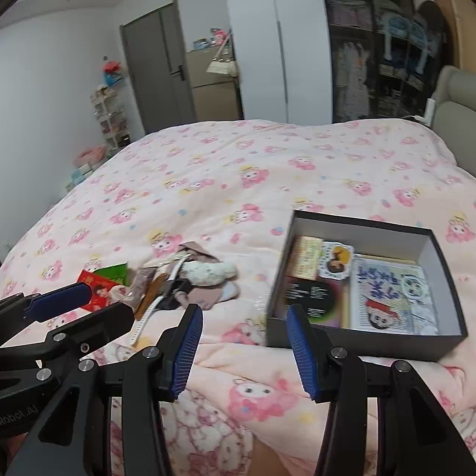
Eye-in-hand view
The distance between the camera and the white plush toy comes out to 16.0 in.
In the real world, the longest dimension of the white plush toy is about 4.1 in.
